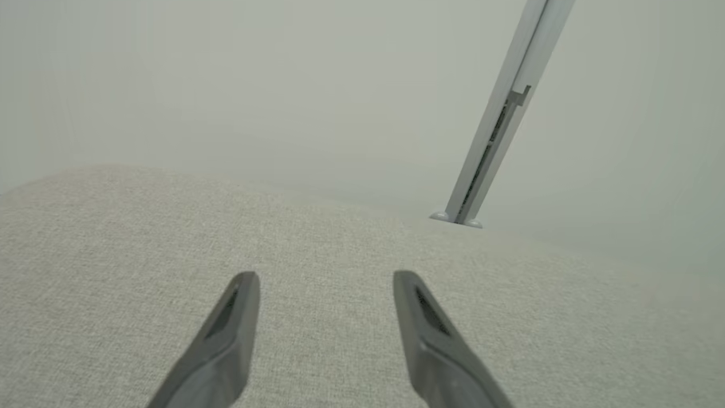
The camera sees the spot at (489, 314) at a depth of 11.7 inches.
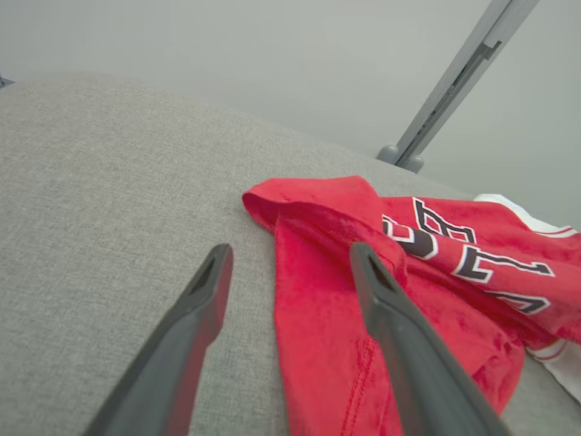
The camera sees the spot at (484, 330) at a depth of 7.7 inches.
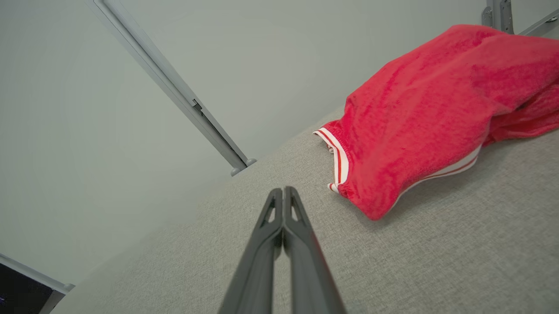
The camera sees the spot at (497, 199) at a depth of 5.8 inches.
